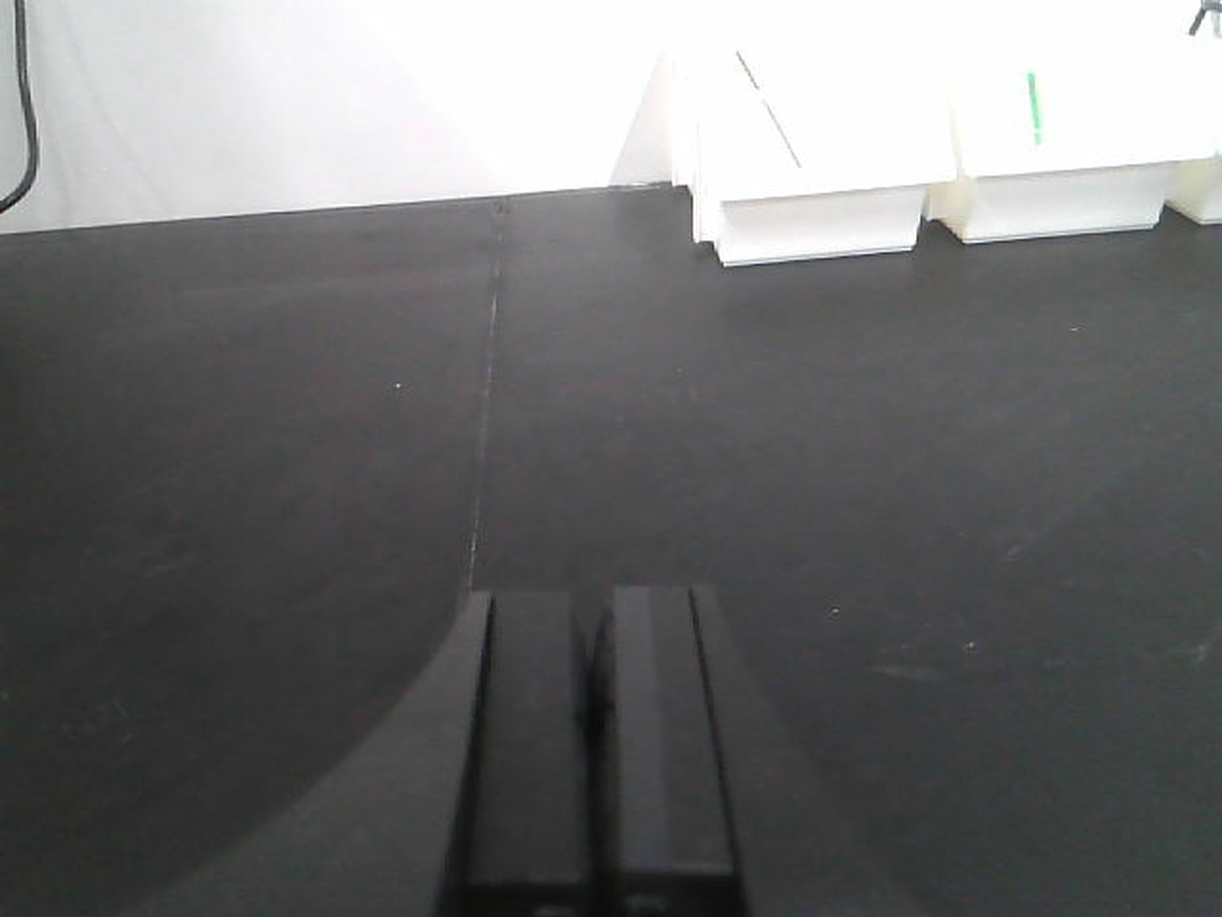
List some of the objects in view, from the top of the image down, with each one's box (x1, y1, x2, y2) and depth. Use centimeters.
- white plastic bin: [1169, 27, 1222, 224], 62.4 cm
- white plastic bin: [928, 42, 1214, 243], 58.3 cm

